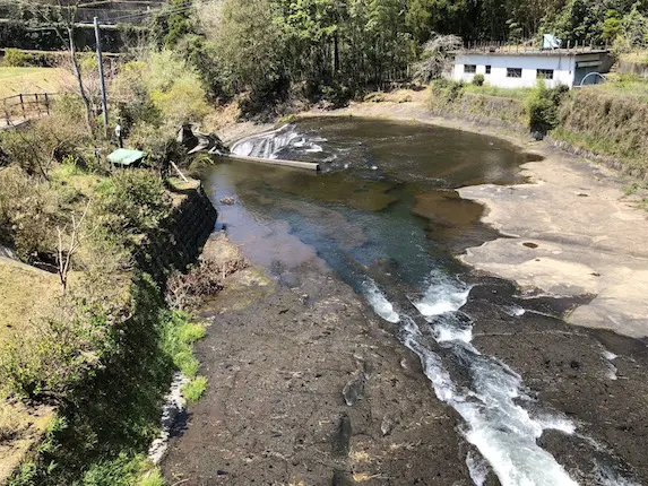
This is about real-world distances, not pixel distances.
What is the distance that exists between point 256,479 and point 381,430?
281cm

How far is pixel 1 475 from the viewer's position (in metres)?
7.70

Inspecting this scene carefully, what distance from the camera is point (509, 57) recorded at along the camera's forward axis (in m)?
44.2

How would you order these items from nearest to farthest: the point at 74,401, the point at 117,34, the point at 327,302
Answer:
the point at 74,401 < the point at 327,302 < the point at 117,34

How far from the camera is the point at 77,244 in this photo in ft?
40.8

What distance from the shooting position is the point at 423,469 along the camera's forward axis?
32.7ft

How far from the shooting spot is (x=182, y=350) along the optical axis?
1372cm

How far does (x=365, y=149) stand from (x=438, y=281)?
71.0 feet

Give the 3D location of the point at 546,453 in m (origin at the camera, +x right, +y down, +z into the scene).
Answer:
(4.45, 4.22, 10.37)

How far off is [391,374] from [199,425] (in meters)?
4.65

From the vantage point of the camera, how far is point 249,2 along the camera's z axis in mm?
49556

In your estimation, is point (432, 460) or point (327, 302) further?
point (327, 302)

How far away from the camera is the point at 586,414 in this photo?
11.3m

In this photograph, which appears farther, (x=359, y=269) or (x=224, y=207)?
(x=224, y=207)

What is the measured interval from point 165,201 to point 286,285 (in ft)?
19.6

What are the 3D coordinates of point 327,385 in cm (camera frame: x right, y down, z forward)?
(8, 340, 1226)

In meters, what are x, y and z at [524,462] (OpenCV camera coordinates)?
(3.92, 4.31, 10.16)

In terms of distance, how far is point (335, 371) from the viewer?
12.8m

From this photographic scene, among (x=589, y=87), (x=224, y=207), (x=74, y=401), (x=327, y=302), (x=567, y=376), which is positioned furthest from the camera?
(x=589, y=87)

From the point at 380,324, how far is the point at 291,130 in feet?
108

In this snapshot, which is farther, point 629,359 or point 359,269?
point 359,269

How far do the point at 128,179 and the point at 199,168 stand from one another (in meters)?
16.4

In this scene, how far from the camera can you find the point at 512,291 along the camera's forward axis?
54.3 ft
